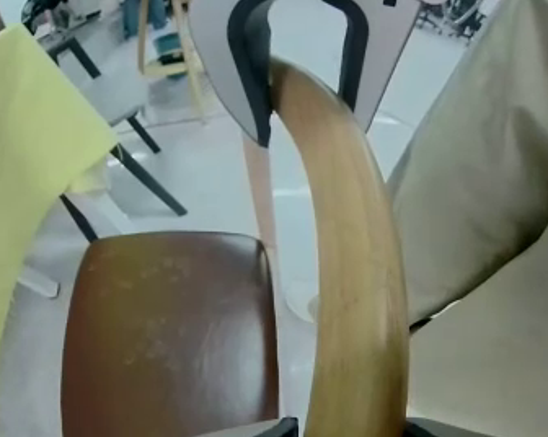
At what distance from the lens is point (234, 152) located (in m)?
1.26

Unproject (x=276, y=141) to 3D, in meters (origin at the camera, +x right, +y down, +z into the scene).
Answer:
(0.005, -0.390, 1.298)

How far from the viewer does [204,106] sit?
1.47 meters

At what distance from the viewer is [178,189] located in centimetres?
114.6

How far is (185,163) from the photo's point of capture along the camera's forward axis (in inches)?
48.75

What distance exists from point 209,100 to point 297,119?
61.12 inches

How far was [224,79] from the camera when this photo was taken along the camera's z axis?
0.14 m

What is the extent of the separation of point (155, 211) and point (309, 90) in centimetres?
106.2

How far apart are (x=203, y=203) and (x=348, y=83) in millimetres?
1022

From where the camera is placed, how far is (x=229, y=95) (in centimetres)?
14.6

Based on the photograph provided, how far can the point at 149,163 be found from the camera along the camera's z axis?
126.1 centimetres

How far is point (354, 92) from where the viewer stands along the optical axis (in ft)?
0.44

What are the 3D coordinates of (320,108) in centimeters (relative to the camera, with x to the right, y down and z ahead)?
(2.2, -5.8, 13.1)

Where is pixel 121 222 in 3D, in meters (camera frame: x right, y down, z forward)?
(-0.405, -0.008, 0.653)

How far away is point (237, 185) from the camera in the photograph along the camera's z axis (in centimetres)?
115.0
